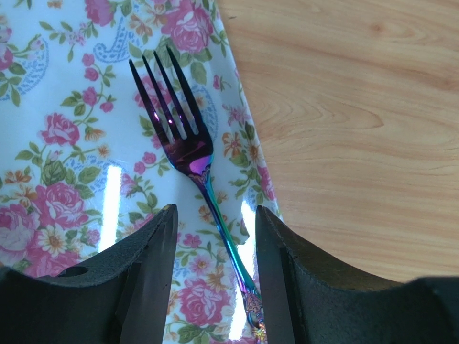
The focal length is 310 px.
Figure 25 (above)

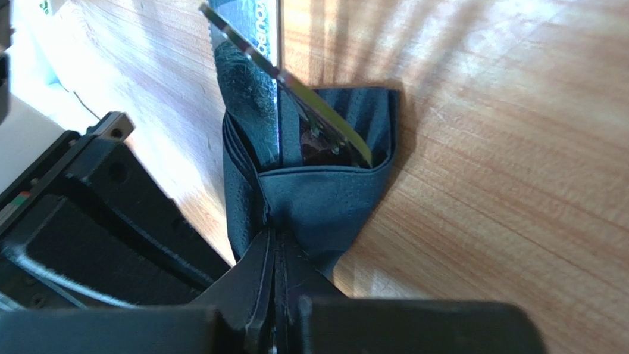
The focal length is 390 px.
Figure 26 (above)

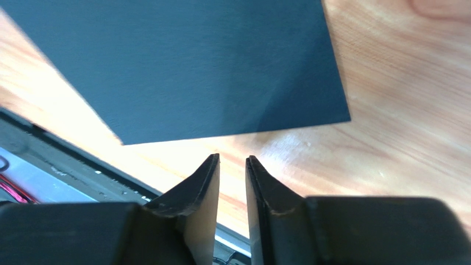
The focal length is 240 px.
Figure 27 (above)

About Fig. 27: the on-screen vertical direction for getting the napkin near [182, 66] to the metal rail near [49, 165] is down
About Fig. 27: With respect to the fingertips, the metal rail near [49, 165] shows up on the left side of the frame.
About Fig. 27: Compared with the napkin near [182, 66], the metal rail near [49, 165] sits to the left in the photo.
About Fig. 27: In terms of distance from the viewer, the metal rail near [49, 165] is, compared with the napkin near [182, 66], farther.
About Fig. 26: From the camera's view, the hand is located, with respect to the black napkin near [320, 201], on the left.
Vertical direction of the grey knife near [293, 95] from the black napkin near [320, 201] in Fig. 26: up
